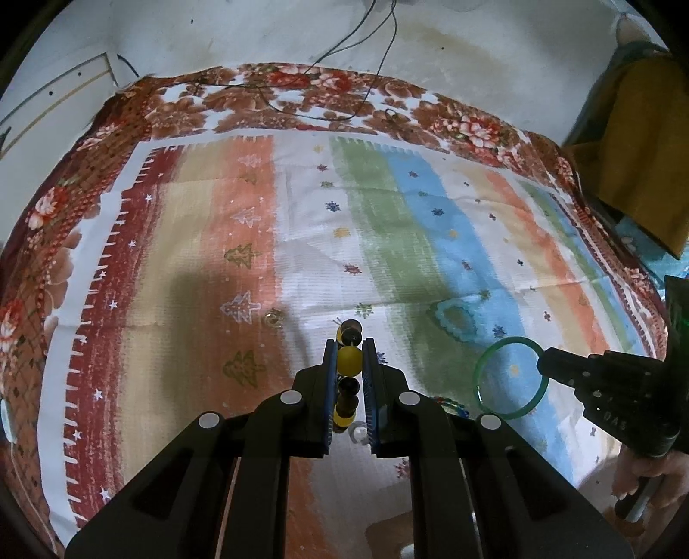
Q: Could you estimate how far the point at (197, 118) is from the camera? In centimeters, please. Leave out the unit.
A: 47.2
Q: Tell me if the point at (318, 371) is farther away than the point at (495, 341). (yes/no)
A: No.
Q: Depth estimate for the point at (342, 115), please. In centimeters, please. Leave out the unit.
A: 60.3
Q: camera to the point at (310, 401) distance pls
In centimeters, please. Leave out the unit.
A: 7.5
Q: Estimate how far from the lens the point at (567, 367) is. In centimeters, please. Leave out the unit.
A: 14.9
